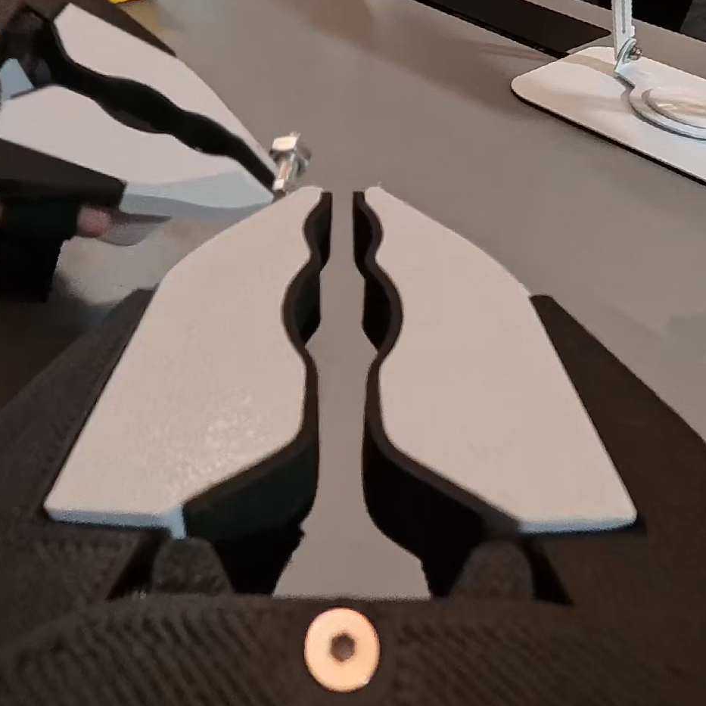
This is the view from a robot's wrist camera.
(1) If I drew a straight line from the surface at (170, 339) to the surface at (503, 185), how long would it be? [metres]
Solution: 0.302
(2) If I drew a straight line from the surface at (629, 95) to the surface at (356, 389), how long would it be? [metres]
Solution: 0.351
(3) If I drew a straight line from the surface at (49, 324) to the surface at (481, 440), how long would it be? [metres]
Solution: 0.222
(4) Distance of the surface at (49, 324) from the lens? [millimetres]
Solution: 249
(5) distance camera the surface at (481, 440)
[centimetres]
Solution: 7.7
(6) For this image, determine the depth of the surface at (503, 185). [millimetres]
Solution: 349
